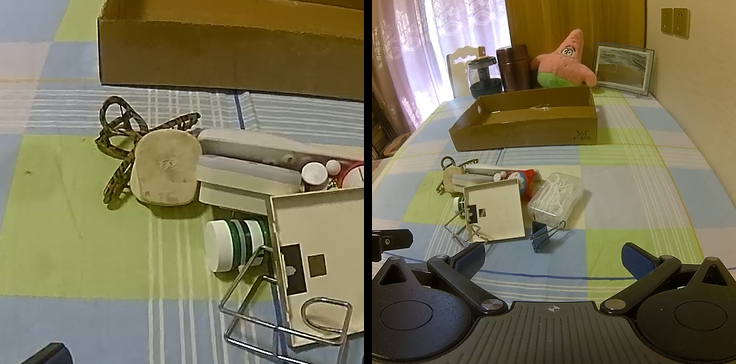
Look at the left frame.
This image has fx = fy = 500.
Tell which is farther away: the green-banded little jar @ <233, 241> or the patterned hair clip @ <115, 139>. The patterned hair clip
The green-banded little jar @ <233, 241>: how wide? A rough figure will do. 4 centimetres
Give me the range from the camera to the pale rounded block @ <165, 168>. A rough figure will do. 32 centimetres
